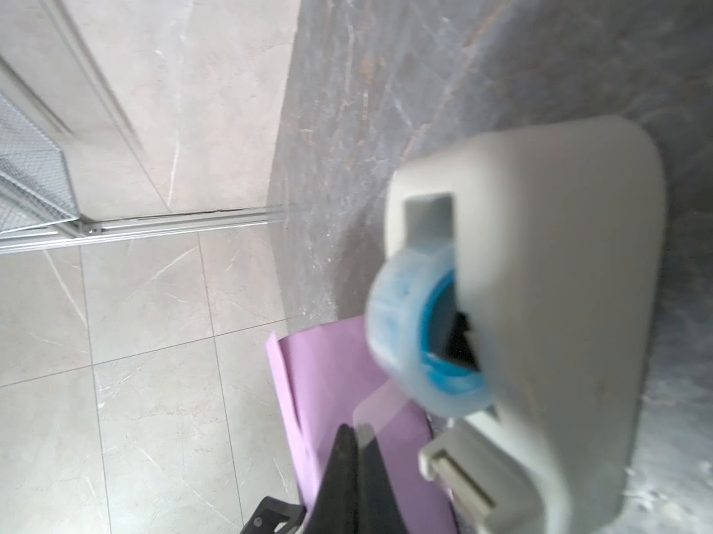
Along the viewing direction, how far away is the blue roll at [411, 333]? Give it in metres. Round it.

Along the camera's viewing axis, the blue roll at [411, 333] is 0.07 meters out.

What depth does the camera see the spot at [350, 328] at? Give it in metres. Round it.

The spot at [350, 328] is at a depth of 0.18 meters.

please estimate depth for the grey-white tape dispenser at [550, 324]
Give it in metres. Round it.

From where the picture was taken, the grey-white tape dispenser at [550, 324] is about 0.06 meters away.

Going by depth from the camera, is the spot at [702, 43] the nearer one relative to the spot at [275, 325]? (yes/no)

yes

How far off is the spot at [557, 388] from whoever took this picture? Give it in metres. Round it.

Along the camera's viewing axis, the spot at [557, 388] is 0.07 meters out.

